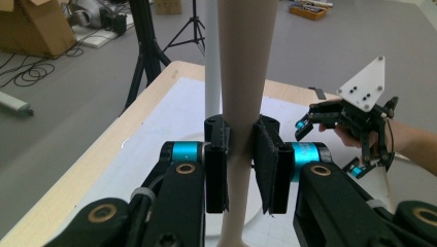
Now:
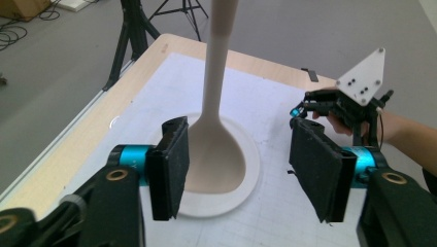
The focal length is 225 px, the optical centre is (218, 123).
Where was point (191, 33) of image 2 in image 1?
[201, 61]
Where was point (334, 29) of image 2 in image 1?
[343, 50]
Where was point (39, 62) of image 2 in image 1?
[63, 94]
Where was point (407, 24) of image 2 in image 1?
[419, 41]
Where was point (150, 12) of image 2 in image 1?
[164, 45]
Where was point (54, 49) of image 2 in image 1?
[76, 82]
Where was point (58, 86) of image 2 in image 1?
[78, 116]
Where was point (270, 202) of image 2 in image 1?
[280, 220]
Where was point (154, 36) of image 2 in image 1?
[167, 65]
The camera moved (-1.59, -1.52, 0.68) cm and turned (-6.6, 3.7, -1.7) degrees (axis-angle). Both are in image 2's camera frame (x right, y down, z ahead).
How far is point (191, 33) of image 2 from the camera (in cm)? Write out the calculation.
In image 1: (201, 61)
Lens distortion: small
Without the rotation = (201, 61) rotated by (6.6, -3.7, 1.7) degrees = (188, 31)
Disparity in x = 188 - 191 = -3 px, too small to triangulate
Depth ~ 172.0 cm
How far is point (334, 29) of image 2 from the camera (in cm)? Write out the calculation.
In image 1: (343, 50)
Lens distortion: small
Without the rotation = (343, 50) rotated by (6.6, -3.7, 1.7) degrees = (332, 27)
Disparity in x = 332 - 334 = -2 px, too small to triangulate
Depth ~ 197.5 cm
